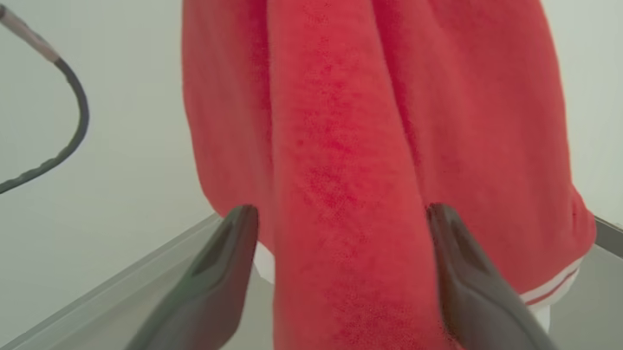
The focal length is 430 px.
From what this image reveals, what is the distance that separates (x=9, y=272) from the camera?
63.8 centimetres

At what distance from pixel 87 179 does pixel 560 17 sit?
0.676 m

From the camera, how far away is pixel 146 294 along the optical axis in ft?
2.338

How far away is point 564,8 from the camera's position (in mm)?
500

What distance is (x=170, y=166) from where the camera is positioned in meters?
0.700

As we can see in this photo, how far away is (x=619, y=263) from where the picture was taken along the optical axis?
0.589 m

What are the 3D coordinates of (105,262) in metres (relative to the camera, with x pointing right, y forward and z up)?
(-0.331, 0.705, -0.142)

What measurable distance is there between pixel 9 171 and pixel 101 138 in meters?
0.117

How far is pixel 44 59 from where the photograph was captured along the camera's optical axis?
557mm

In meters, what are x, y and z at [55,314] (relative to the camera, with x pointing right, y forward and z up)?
(-0.410, 0.702, -0.226)

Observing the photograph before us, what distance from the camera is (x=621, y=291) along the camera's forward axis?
558 millimetres

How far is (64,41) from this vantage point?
567 millimetres

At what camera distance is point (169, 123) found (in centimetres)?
67.2

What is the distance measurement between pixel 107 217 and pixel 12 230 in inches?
4.65

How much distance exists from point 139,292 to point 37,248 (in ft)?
0.543

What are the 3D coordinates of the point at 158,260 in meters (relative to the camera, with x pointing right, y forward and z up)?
(-0.261, 0.743, -0.147)

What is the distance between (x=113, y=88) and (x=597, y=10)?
24.43 inches
